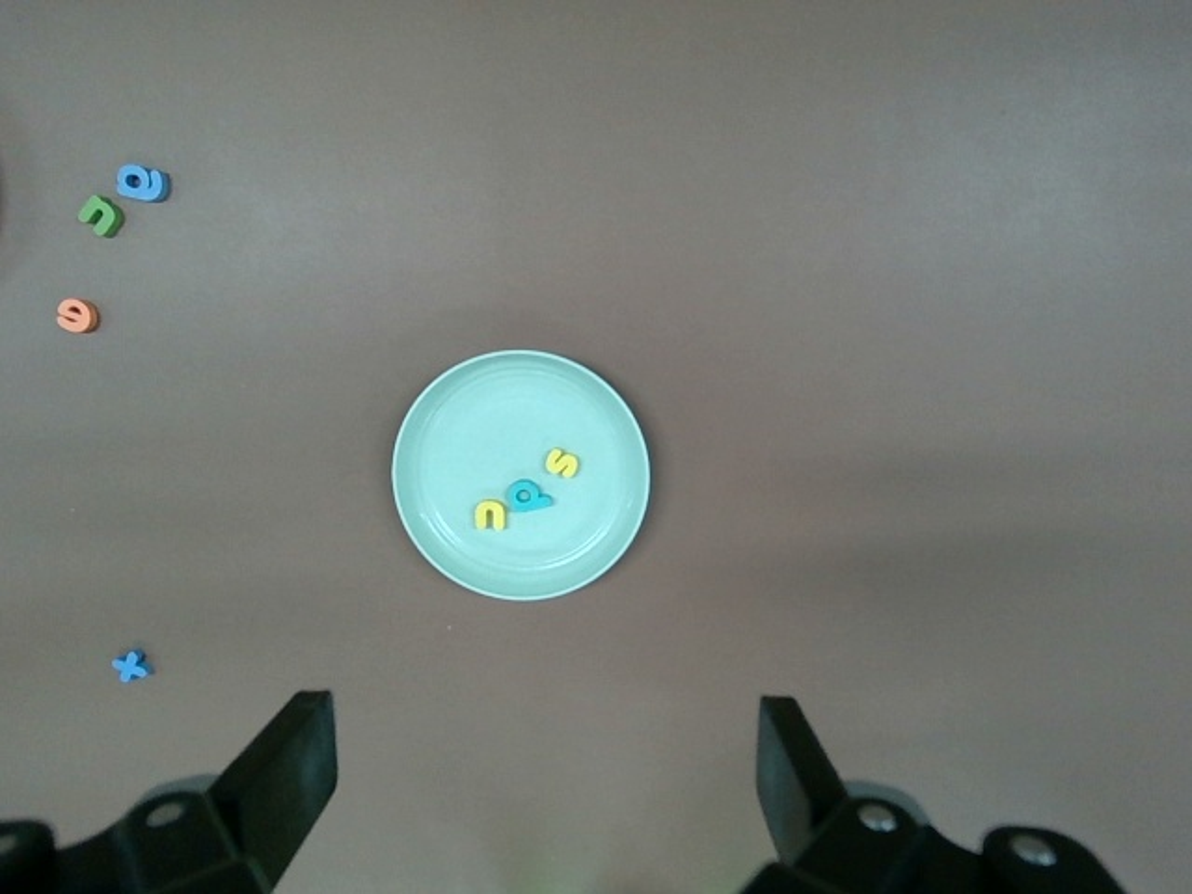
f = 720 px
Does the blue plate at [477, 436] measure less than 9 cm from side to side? No.
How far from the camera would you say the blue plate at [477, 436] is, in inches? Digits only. 22.5
